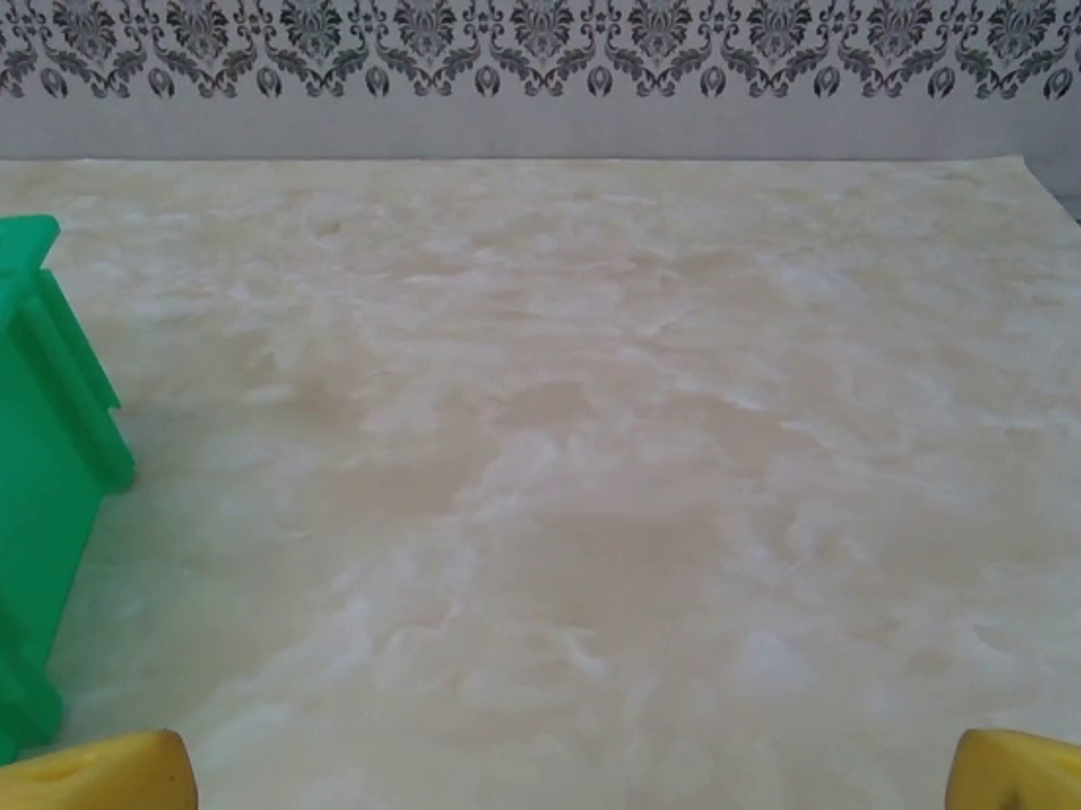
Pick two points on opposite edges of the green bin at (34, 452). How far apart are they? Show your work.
Real size ≈ 14.6 cm
Edge pixels: (37, 216), (37, 744)
Apparent size = 744 − 216 = 528 px
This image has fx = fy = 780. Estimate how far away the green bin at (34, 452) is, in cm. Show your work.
Depth = focal length × real size ÷ apparent size = 780 × 14.6 ÷ 528 = 21.6 cm
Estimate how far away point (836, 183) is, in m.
0.411
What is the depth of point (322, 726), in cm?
19.3
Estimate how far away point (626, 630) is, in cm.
21.2
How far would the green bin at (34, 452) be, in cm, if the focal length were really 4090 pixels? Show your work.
Depth = focal length × real size ÷ apparent size = 4090 × 14.6 ÷ 528 = 113.1 cm
